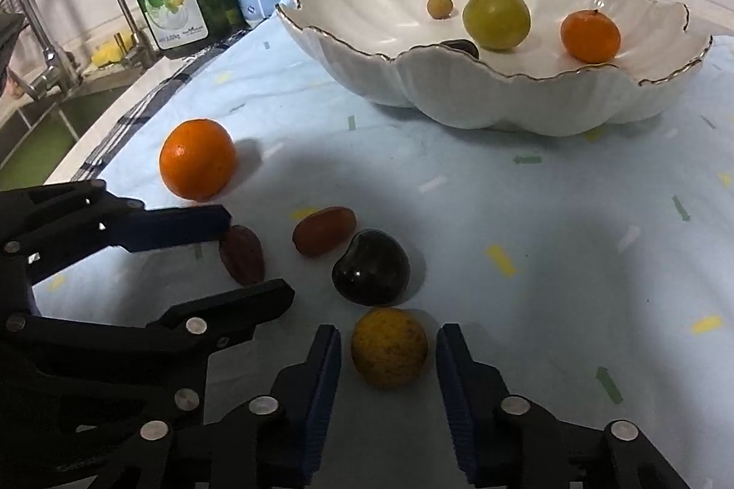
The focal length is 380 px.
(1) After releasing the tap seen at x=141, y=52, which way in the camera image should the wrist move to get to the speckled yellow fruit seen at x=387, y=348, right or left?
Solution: Right.
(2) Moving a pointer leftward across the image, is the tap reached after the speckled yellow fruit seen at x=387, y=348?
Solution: Yes.
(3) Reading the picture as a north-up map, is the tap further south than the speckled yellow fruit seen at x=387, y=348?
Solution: No.
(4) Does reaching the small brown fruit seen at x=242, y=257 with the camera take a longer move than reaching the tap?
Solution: No.
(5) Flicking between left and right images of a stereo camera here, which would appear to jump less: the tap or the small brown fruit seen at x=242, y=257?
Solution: The tap.
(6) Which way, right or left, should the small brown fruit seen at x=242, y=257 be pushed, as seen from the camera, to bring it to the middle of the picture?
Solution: Right.
